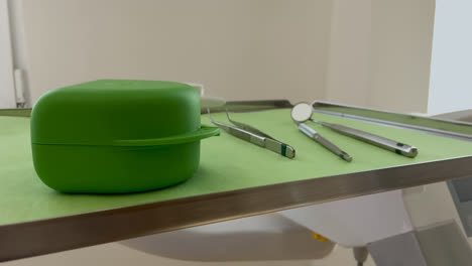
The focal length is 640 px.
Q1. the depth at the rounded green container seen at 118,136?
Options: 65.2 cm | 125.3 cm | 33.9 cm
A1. 33.9 cm

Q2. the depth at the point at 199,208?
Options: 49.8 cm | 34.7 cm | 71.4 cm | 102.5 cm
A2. 34.7 cm

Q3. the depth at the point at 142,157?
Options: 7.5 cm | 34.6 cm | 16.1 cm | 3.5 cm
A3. 34.6 cm

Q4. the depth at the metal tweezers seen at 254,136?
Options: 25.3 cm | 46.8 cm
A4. 46.8 cm

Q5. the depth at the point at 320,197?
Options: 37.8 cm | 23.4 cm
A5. 37.8 cm

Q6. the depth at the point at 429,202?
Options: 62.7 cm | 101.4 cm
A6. 62.7 cm

